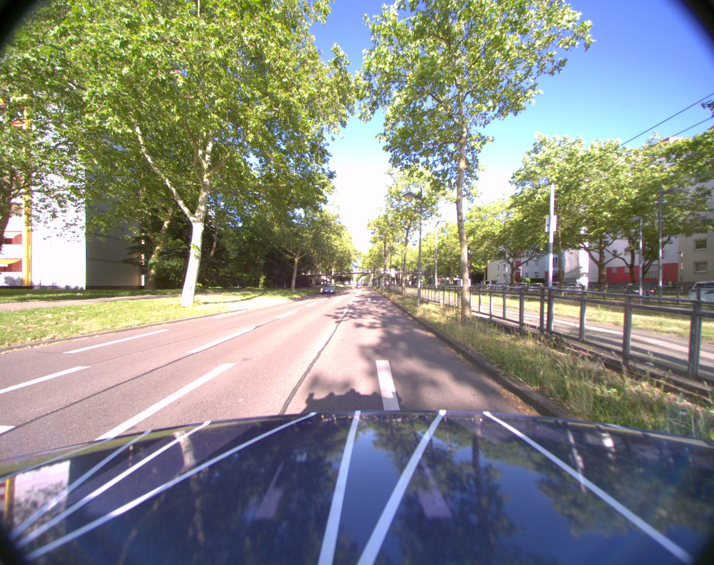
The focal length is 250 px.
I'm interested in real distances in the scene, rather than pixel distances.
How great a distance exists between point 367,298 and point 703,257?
4182 cm

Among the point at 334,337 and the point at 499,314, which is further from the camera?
the point at 499,314

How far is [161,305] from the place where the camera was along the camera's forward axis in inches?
514

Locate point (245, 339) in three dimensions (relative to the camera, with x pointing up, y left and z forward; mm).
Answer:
(-1699, 3521, 7833)

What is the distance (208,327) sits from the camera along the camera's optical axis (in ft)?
32.9

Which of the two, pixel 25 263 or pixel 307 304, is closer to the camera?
pixel 307 304

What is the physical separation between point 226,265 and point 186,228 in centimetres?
708

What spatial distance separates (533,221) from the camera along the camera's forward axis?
26.4 metres

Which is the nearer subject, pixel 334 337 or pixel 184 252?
pixel 334 337

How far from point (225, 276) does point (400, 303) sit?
96.7ft

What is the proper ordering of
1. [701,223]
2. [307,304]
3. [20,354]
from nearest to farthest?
[20,354] < [307,304] < [701,223]

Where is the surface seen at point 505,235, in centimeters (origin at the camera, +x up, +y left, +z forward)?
(622, -1832, 3113)

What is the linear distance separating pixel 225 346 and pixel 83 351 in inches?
141

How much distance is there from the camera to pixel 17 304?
11957 mm

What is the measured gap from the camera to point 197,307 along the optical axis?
1369cm

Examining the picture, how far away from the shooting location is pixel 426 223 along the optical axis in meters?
20.8

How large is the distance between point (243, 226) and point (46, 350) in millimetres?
36736

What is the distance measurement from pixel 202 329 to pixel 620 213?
1127 inches

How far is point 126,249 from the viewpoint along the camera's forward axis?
26.9 meters

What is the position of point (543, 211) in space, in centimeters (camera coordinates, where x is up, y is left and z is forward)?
(681, -1715, 2321)

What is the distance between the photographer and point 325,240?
3637 cm

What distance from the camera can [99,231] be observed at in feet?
90.7

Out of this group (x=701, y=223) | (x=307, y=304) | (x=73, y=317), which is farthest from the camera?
(x=701, y=223)
